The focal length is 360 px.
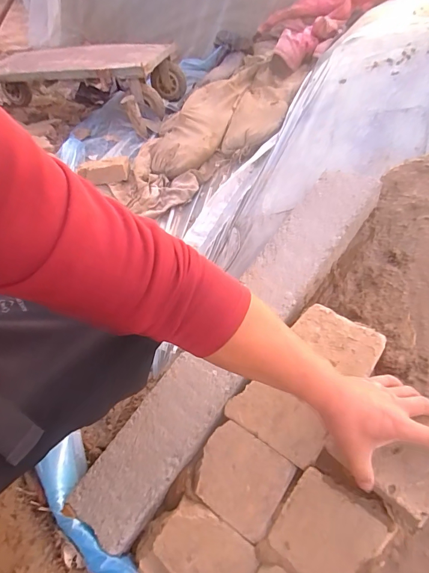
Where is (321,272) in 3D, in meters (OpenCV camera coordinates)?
(0.193, -0.024, 0.652)

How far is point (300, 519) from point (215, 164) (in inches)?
36.60

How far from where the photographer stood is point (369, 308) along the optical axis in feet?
2.03

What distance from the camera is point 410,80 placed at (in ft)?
3.00

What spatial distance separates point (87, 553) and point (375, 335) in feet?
1.74

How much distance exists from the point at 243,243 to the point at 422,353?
0.41 meters

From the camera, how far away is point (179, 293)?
0.31 metres

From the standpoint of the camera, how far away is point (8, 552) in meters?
0.53

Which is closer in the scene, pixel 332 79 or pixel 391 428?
pixel 391 428

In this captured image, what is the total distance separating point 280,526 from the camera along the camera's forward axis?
1.567 ft

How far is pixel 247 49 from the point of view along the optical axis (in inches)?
65.75

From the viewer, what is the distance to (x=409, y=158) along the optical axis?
78.1cm

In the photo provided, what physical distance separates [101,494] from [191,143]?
97.6 centimetres

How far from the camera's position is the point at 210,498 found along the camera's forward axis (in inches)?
20.24

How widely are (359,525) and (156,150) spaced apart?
110.4cm

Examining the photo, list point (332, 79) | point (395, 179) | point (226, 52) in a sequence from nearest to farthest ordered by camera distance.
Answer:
point (395, 179), point (332, 79), point (226, 52)

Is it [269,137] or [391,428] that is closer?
[391,428]

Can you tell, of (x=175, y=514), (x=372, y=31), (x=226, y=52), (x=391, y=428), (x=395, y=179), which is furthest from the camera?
(x=226, y=52)

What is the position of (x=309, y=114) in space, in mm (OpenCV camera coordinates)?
(264, -475, 1001)

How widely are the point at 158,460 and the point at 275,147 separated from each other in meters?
0.84

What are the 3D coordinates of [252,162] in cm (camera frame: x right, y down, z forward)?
(10.7, -34.6, 100.9)

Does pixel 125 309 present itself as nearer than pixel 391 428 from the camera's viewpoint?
Yes

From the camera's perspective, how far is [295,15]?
1538mm
